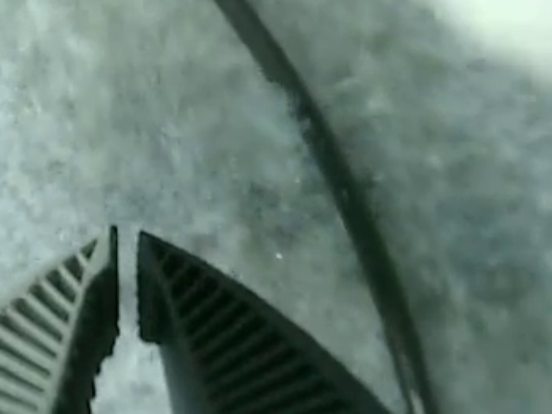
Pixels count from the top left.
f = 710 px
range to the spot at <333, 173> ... 14 centimetres
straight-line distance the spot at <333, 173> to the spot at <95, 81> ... 5 centimetres
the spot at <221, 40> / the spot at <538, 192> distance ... 7 centimetres
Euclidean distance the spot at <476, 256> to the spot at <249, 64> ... 6 centimetres
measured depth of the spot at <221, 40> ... 14 centimetres
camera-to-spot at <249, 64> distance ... 14 centimetres
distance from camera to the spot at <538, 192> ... 14 centimetres
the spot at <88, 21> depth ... 15 centimetres
